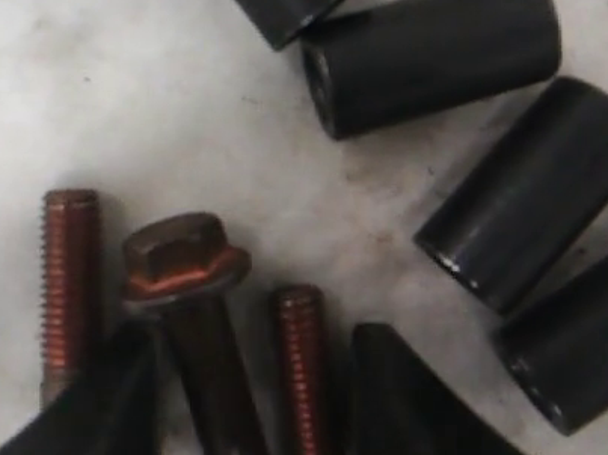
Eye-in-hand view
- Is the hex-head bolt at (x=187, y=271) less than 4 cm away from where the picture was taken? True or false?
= false
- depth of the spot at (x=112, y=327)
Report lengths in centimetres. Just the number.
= 11.1
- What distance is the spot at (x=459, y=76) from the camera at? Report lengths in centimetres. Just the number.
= 9.9
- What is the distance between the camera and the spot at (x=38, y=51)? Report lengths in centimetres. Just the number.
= 11.0
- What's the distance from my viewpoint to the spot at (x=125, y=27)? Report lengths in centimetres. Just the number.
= 11.0
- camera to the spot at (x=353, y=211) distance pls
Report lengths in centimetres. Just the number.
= 11.8
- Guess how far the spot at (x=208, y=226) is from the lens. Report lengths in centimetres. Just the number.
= 10.5
